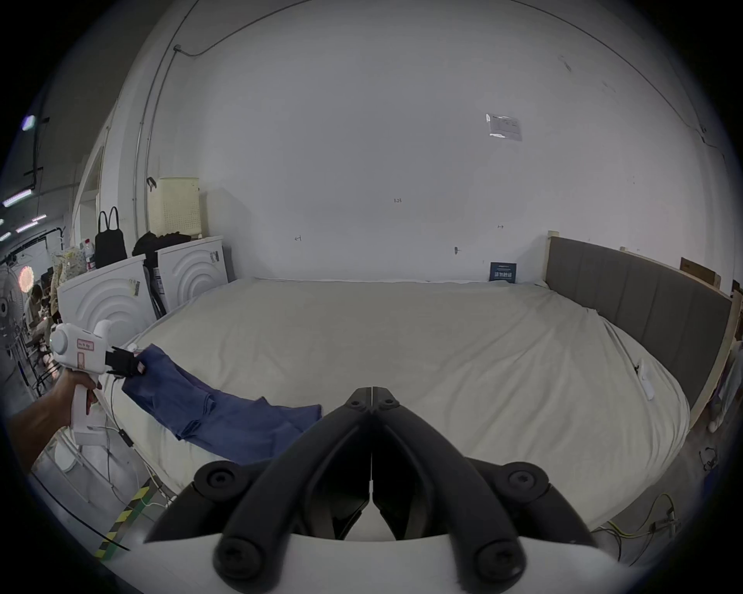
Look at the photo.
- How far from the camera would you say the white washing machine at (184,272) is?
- 39.5 inches
